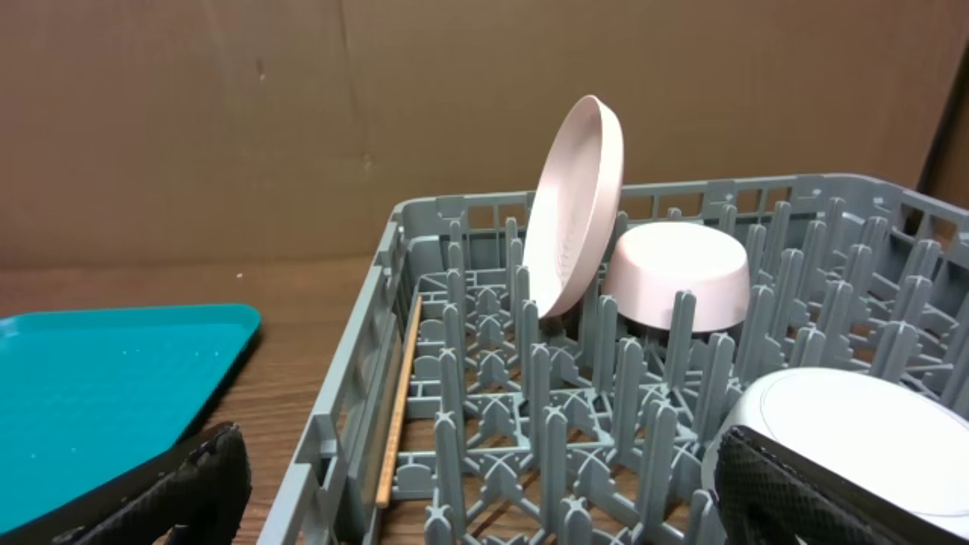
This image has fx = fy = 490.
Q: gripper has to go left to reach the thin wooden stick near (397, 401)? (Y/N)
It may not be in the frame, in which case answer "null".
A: Y
